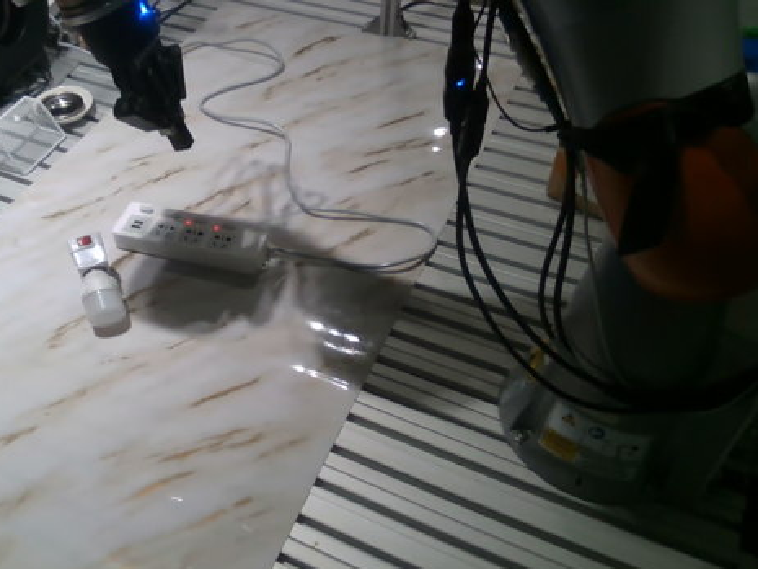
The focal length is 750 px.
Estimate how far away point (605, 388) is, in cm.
67.9
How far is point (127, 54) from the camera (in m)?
0.74
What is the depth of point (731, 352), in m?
0.66
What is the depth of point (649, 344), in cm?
65.4
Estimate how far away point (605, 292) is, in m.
0.68
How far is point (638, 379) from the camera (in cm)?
65.8
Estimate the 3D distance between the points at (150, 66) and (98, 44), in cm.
6.5
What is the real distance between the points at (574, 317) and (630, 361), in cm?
6.2
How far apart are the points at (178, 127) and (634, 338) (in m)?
0.51
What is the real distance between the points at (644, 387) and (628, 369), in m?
0.02
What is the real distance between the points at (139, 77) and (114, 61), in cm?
3.2
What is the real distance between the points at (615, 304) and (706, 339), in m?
0.08
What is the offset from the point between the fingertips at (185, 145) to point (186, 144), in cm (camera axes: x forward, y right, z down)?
-1.5, 0.4, 0.1
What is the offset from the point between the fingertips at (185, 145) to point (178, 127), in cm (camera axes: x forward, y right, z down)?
-2.7, -0.4, -1.4
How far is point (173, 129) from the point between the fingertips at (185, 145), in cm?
3.2
